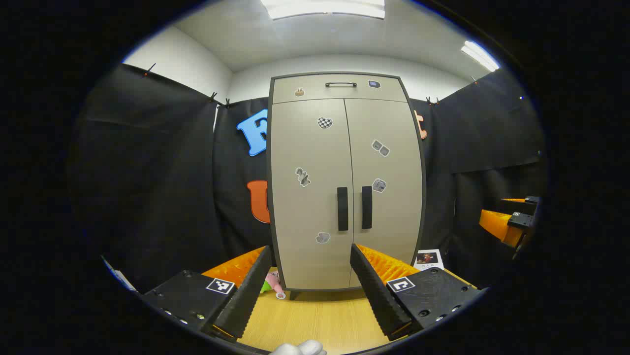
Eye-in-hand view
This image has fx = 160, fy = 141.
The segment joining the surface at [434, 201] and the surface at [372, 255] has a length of 98.1 cm.
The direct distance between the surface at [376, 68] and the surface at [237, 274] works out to 190.6 cm.
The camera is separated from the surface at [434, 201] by 77.7 cm.
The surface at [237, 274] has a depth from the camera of 8.5 cm.
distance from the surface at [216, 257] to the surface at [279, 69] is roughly 194.2 cm
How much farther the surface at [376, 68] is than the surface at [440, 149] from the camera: 34.9 cm.
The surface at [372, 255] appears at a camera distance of 11.9 cm.
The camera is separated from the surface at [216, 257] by 74.6 cm.
